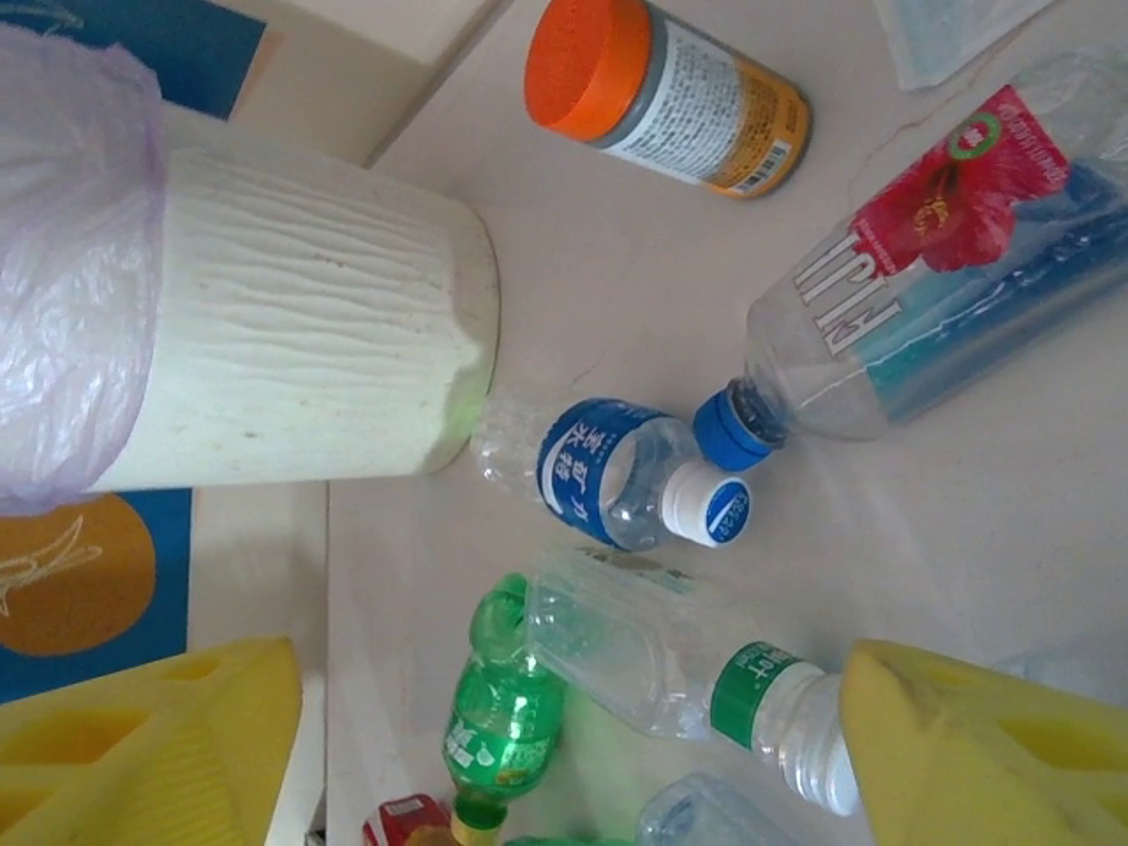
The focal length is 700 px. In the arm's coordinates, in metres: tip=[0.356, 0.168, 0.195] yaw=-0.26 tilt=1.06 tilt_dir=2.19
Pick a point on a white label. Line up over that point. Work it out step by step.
White label: pixel (682, 140)
Spot straight below the gripper: (1073, 587)
Offset right in the picture ≈ -0.089 m
Offset up in the picture ≈ 0.157 m
Picture right, in the arm's axes = (cos(yaw), sin(yaw)) = (cos(-0.26), sin(-0.26)) = (0.966, -0.257)
Picture up, in the arm's axes = (-sin(yaw), cos(yaw)) = (0.257, 0.966)
Move = offset right · picture right + offset up · picture up = -0.089 · (0.966, -0.257) + 0.157 · (0.257, 0.966) = (-0.046, 0.175) m
Goal = tip + move = (0.356, 0.168) + (-0.046, 0.175) = (0.310, 0.343) m
Length of the move = √((-0.046)² + 0.175²) = 0.181 m
Lined up already (within 0.02 m)? 0.181 ≥ 0.02, so no
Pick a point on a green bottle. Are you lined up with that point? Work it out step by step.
Green bottle: pixel (506, 714)
Spot straight below the gripper: (1073, 587)
Offset right in the picture ≈ -0.239 m
Offset up in the picture ≈ -0.083 m
Picture right, in the arm's axes = (cos(yaw), sin(yaw)) = (cos(-0.26), sin(-0.26)) = (0.966, -0.257)
Picture up, in the arm's axes = (-sin(yaw), cos(yaw)) = (0.257, 0.966)
Move = offset right · picture right + offset up · picture up = -0.239 · (0.966, -0.257) + (-0.083) · (0.257, 0.966) = (-0.252, -0.019) m
Goal = tip + move = (0.356, 0.168) + (-0.252, -0.019) = (0.104, 0.149) m
Length of the move = √((-0.252)² + (-0.019)²) = 0.253 m
Lined up (within 0.02 m)? 0.253 ≥ 0.02, so no
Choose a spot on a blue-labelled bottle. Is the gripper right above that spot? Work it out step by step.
Blue-labelled bottle: pixel (1000, 233)
Spot straight below the gripper: (1073, 587)
Offset right in the picture ≈ 0.009 m (as if seen from straight overhead; perspective puts the point's pixel left of the landing spot)
Offset up in the picture ≈ 0.091 m
Picture right, in the arm's axes = (cos(yaw), sin(yaw)) = (cos(-0.26), sin(-0.26)) = (0.966, -0.257)
Picture up, in the arm's axes = (-sin(yaw), cos(yaw)) = (0.257, 0.966)
Move = offset right · picture right + offset up · picture up = 0.009 · (0.966, -0.257) + 0.091 · (0.257, 0.966) = (0.032, 0.086) m
Goal = tip + move = (0.356, 0.168) + (0.032, 0.086) = (0.388, 0.254) m
Length of the move = √(0.032² + 0.086²) = 0.092 m
Lined up (within 0.02 m)? 0.092 ≥ 0.02, so no
